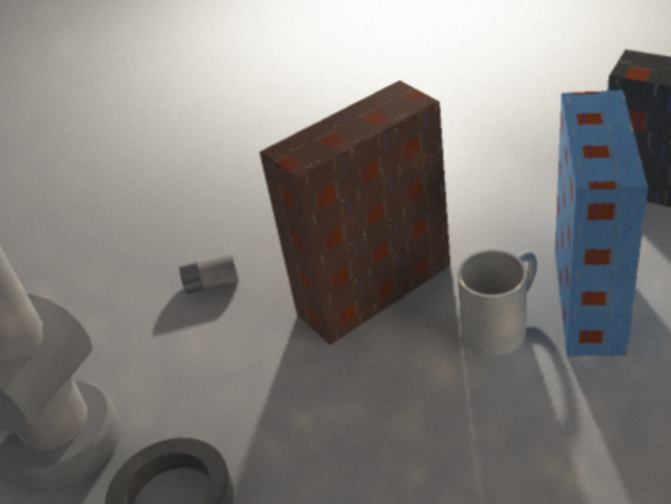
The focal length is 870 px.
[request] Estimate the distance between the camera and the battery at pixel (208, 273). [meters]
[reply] 0.999 m
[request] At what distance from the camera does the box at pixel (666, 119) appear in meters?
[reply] 0.944 m
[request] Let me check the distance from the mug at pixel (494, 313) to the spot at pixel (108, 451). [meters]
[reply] 0.392 m
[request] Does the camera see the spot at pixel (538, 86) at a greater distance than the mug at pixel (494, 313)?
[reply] Yes
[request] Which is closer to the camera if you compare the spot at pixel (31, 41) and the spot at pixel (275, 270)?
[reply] The spot at pixel (275, 270)
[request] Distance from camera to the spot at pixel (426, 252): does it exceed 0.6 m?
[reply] Yes
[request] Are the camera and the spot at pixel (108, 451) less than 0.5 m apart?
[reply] No
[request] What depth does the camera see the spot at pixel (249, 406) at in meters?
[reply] 0.882 m
